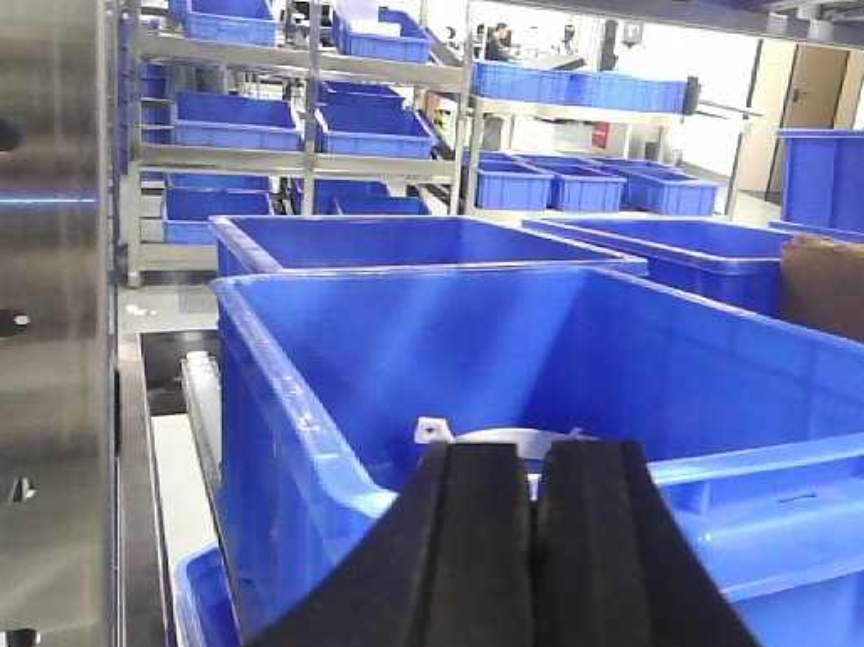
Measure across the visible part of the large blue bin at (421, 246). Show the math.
Real size ≈ 39.2 cm
Opposite edges: (219, 246), (594, 246)
Size in the image = 594 - 219 = 375 px
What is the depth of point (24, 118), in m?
0.212
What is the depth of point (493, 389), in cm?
72.5
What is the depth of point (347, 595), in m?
0.081
